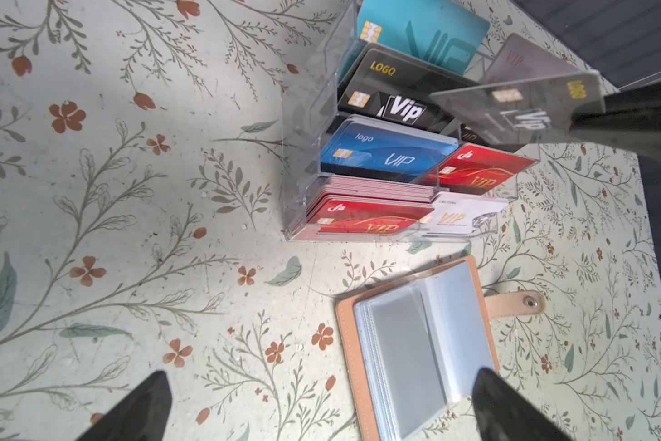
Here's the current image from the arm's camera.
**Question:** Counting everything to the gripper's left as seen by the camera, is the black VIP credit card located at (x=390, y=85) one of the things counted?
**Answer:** no

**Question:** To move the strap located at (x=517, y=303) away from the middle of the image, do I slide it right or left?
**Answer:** right

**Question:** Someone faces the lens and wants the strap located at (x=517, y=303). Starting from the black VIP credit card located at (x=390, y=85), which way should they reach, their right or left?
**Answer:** left

